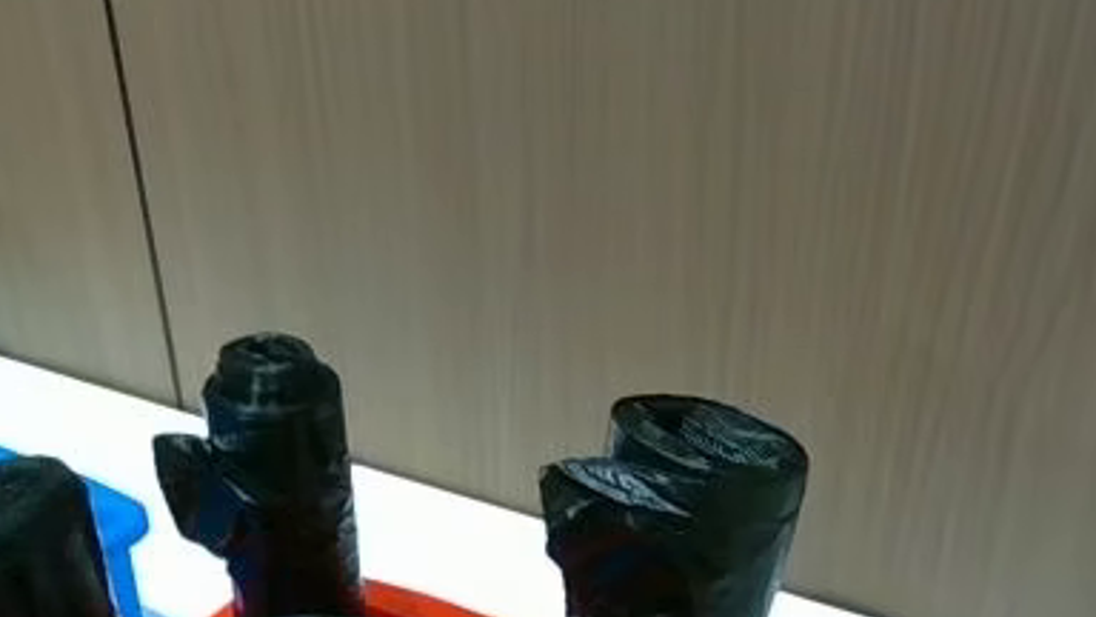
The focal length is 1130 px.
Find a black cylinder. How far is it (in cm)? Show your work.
Pixel: (261, 492)
Edge pixels: (164, 488), (348, 471)
Span in pixels = √((348 − 164)² + (488 − 471)²) = 185 px
Real span ≈ 5.2 cm
Distance from the camera = focal length × real span / span in pixels = 1130 × 5.2 / 185 = 31.8 cm
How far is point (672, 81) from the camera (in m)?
0.412
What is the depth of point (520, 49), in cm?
44.2
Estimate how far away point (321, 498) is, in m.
0.309
